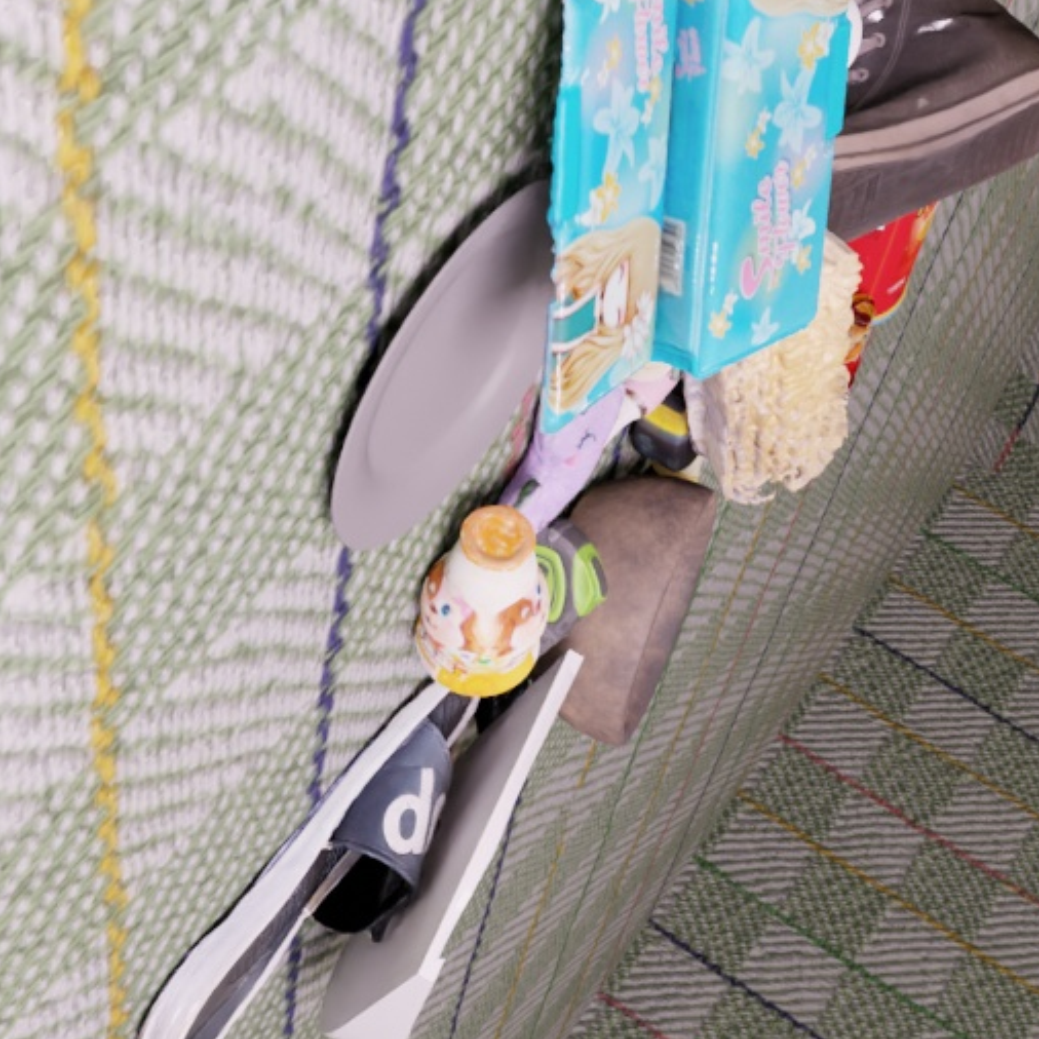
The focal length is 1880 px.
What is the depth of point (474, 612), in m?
0.884
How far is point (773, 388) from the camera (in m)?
0.973
